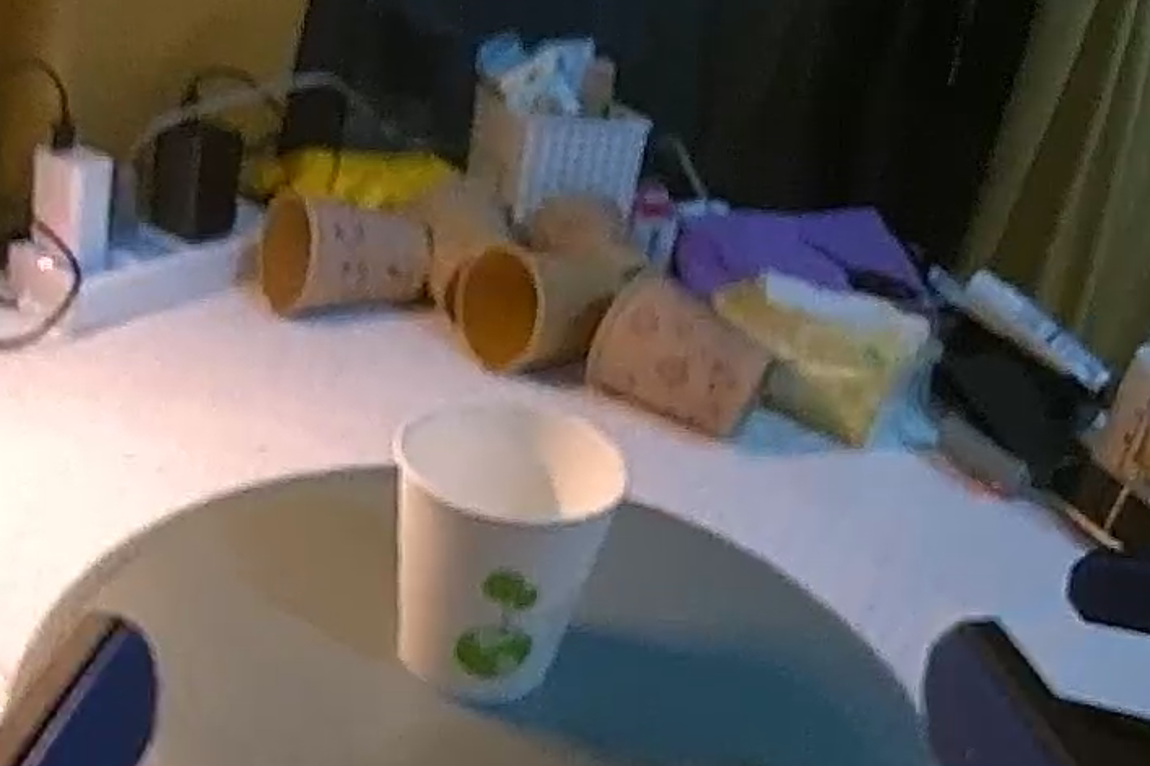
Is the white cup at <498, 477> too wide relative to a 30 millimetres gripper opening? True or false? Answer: True.
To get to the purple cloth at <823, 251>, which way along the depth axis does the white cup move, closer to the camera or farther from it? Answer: Farther.
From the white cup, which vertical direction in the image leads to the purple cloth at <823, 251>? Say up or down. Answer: Up.
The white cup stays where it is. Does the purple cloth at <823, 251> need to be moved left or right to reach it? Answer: Left.
